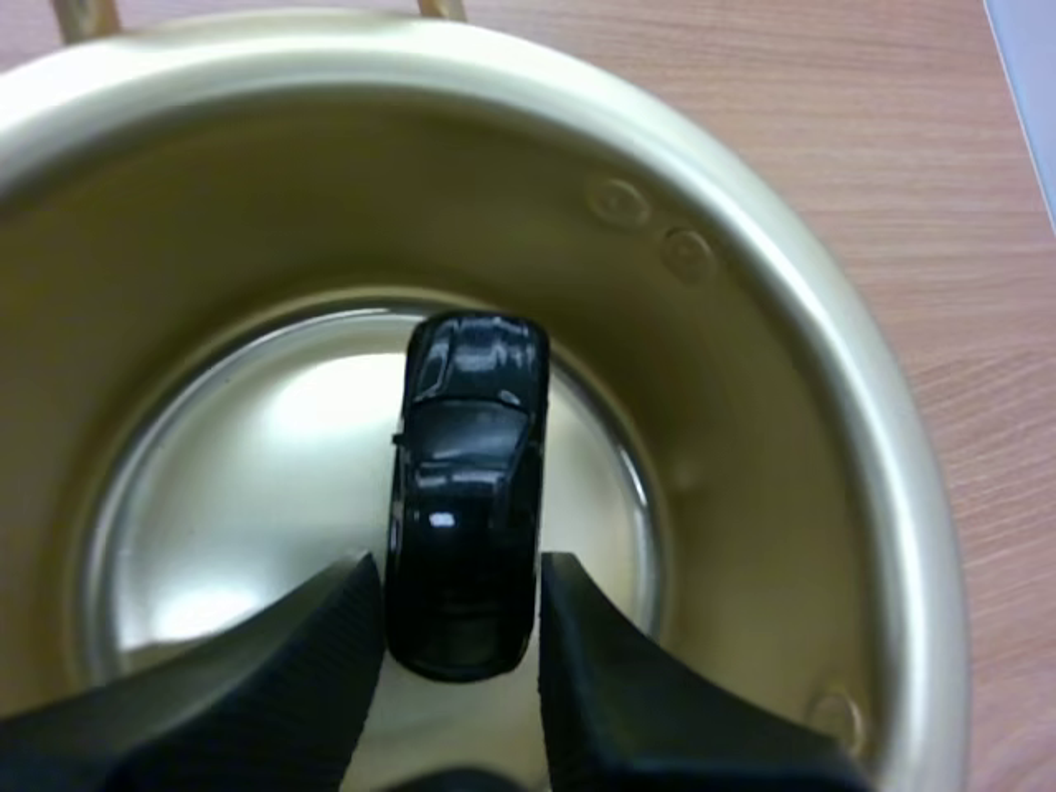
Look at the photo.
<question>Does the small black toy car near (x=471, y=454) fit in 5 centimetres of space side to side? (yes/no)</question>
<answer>yes</answer>
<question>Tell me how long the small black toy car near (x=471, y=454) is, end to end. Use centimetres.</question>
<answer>I make the small black toy car near (x=471, y=454) about 6.5 centimetres.</answer>
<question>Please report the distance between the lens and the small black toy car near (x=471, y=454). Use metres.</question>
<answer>The depth is 0.106 metres.</answer>
